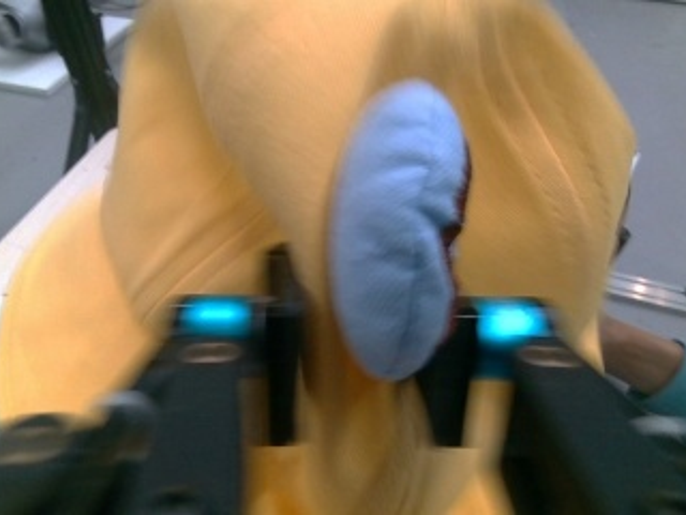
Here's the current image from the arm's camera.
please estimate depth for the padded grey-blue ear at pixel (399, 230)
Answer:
about 7.0 centimetres
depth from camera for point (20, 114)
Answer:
about 167.6 centimetres
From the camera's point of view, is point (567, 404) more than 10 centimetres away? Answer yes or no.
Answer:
no
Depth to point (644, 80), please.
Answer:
about 192.0 centimetres
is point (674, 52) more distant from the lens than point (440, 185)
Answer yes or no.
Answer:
yes
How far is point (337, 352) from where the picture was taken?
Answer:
about 8.8 centimetres
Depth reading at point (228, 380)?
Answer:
about 6.7 centimetres
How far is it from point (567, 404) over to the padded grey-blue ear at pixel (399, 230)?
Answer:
about 3.3 centimetres
